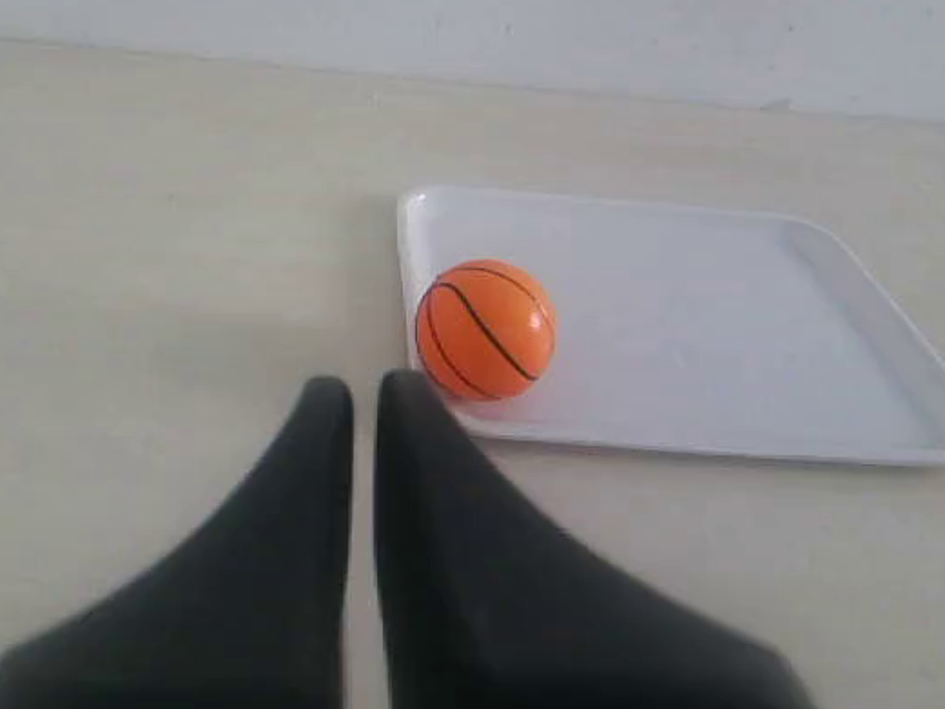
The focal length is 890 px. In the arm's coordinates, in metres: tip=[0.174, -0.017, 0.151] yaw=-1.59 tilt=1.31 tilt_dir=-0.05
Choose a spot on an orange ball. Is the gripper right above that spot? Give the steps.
Orange ball: pixel (487, 329)
Spot straight below the gripper: below the picture
Error right in the picture ≈ 0.064 m
Error up in the picture ≈ 0.188 m
Picture right, in the arm's axes = (cos(yaw), sin(yaw)) = (cos(-1.59), sin(-1.59)) = (-0.019, -1.000)
Picture up, in the arm's axes = (-sin(yaw), cos(yaw)) = (1.000, -0.019)
Move = error right × picture right + error up × picture up = 0.064 × (-0.019, -1.000) + 0.188 × (1.000, -0.019) = (0.187, -0.068) m
New position = tip + move = (0.174, -0.017) + (0.187, -0.068) = (0.361, -0.085) m
Distance to move = √(0.187² + (-0.068)²) = 0.199 m
Lined up (within 0.02 m)? 0.199 ≥ 0.02, so no
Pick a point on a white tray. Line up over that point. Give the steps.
White tray: pixel (731, 338)
Spot straight below the gripper: below the picture
Error right in the picture ≈ 0.206 m
Error up in the picture ≈ 0.256 m
Picture right, in the arm's axes = (cos(yaw), sin(yaw)) = (cos(-1.59), sin(-1.59)) = (-0.019, -1.000)
Picture up, in the arm's axes = (-sin(yaw), cos(yaw)) = (1.000, -0.019)
Move = error right × picture right + error up × picture up = 0.206 × (-0.019, -1.000) + 0.256 × (1.000, -0.019) = (0.252, -0.211) m
New position = tip + move = (0.174, -0.017) + (0.252, -0.211) = (0.426, -0.228) m
Distance to move = √(0.252² + (-0.211)²) = 0.329 m
Lined up to begin with (within 0.02 m)? 0.329 ≥ 0.02, so no
